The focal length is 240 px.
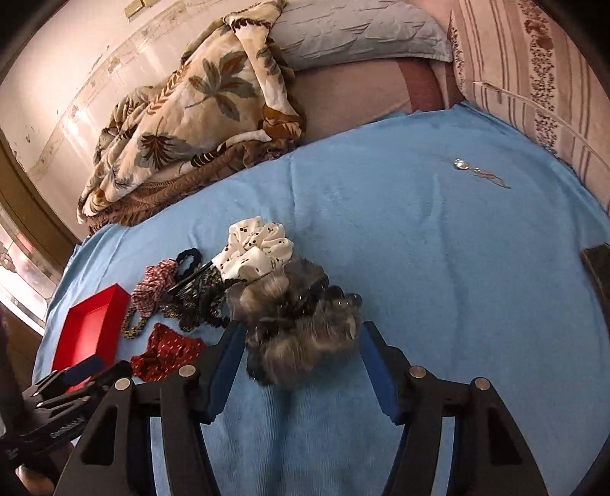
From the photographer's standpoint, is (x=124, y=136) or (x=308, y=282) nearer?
(x=308, y=282)

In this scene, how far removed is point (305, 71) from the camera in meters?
0.35

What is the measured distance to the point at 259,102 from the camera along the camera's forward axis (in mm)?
377

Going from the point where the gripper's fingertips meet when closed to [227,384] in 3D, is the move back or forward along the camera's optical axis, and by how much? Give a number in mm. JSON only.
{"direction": "back", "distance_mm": 51}

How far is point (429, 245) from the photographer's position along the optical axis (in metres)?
0.20

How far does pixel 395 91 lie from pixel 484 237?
39.4cm

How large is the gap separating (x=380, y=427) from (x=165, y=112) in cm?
56.6

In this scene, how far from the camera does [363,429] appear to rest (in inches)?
4.92

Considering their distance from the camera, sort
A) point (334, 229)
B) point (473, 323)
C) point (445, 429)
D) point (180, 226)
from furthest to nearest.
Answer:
point (180, 226), point (334, 229), point (473, 323), point (445, 429)

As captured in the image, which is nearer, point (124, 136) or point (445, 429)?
point (445, 429)

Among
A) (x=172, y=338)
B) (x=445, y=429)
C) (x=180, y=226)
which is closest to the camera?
(x=445, y=429)

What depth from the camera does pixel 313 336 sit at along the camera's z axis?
0.445 ft

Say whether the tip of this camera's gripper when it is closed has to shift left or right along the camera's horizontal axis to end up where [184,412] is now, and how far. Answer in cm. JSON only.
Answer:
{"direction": "left", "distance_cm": 3.5}

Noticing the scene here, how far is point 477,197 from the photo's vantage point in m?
0.20

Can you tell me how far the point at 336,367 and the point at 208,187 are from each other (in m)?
0.44

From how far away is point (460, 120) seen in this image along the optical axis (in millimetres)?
315

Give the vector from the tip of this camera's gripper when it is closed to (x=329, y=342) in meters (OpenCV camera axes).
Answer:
(0.016, 0.011, 0.007)

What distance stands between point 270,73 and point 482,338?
18.08 inches

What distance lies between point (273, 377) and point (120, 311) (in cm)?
30.1

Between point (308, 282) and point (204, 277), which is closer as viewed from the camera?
point (308, 282)

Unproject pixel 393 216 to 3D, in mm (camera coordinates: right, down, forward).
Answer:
(99, -51, 233)

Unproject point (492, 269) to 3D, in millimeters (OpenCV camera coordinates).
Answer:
(169, 5, 155)

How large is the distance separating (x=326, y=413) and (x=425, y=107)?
58.3 cm

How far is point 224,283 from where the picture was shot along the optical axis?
8.04 inches

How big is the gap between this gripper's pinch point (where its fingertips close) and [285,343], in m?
0.01

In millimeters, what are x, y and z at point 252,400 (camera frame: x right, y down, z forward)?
(-39, 110, 162)

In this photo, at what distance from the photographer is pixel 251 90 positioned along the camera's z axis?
351 mm
